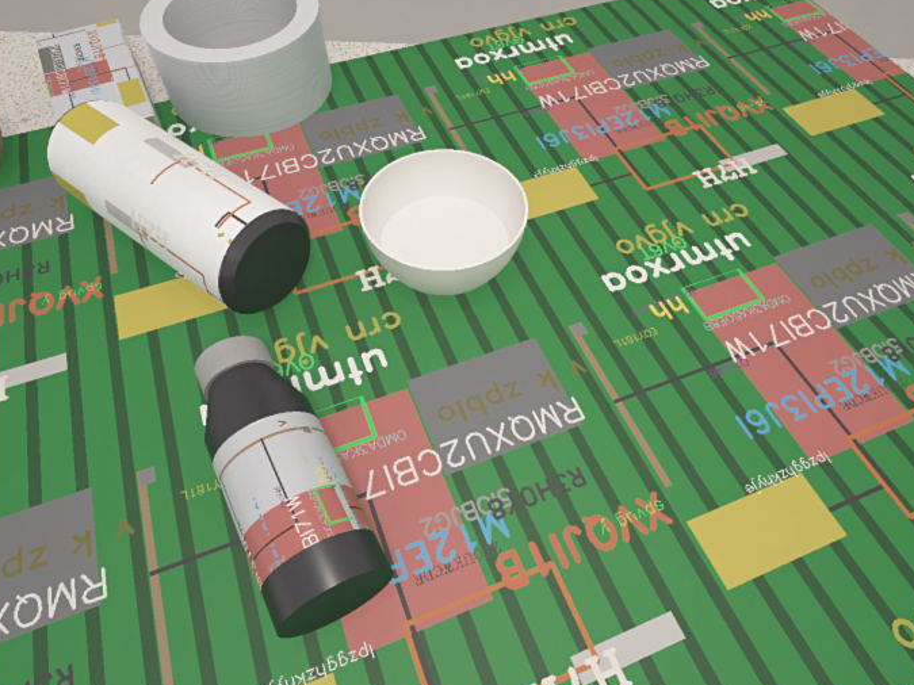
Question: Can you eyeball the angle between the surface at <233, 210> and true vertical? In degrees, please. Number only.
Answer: 90

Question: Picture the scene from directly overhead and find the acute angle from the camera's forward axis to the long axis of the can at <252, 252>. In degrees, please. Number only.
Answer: 53

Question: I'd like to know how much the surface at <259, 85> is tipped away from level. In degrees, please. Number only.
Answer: 90

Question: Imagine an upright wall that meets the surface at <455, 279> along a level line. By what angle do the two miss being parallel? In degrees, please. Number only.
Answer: 10

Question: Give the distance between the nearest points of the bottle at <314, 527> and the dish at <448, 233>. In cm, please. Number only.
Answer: 6.5

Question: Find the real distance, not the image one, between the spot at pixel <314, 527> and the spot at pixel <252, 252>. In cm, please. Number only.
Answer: 12.4

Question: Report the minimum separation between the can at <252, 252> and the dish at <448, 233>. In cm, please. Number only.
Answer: 2.4

